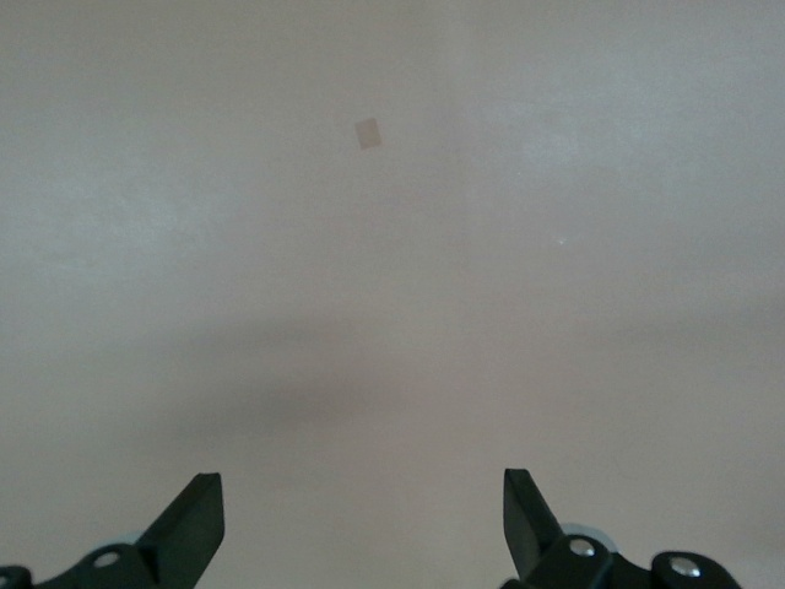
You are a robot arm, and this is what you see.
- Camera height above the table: 53.0 centimetres.
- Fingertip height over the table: 38.2 centimetres.
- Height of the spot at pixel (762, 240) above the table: 0.0 centimetres.
